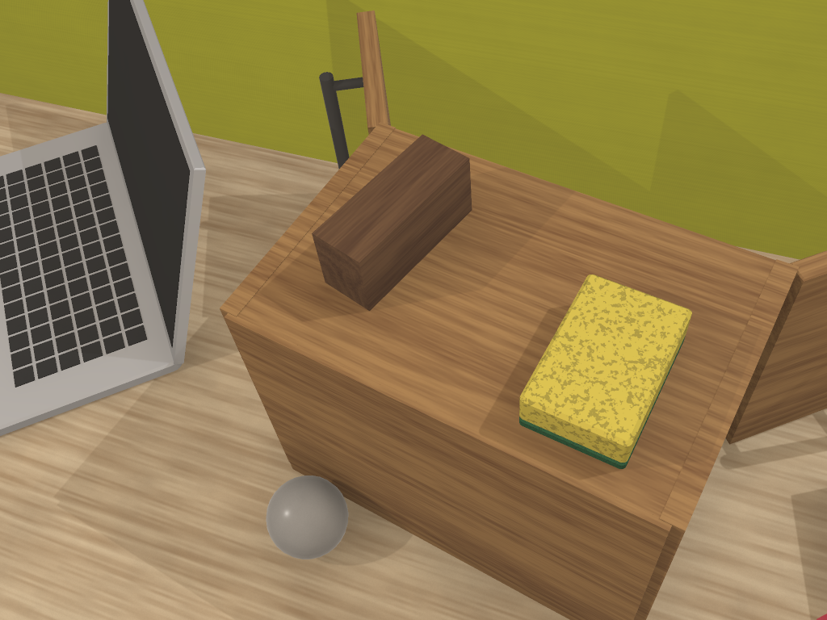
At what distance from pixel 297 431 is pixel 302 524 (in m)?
0.06

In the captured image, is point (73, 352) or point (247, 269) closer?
point (73, 352)

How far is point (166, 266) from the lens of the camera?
683 mm

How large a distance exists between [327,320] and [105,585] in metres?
0.28

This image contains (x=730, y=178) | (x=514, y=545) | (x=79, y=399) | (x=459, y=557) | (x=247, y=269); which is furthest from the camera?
(x=730, y=178)

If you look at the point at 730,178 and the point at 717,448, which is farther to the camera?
the point at 730,178

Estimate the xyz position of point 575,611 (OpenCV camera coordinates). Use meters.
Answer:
(0.104, 0.193, 0.549)

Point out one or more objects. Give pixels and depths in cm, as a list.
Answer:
- sponge [604,370]: 41.8 cm
- ball [307,517]: 56.9 cm

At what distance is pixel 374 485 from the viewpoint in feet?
1.89

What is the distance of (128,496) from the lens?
0.65 m

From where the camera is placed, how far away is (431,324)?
47.6 cm

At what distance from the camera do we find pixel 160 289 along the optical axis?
2.360 feet

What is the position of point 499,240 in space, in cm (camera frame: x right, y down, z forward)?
(5.1, -4.1, 50.7)

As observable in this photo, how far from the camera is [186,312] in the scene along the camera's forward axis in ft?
2.18

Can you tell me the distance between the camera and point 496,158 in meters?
1.04

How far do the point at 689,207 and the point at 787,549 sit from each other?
50.2 cm

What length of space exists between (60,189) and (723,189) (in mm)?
699

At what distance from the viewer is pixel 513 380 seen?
0.45 metres
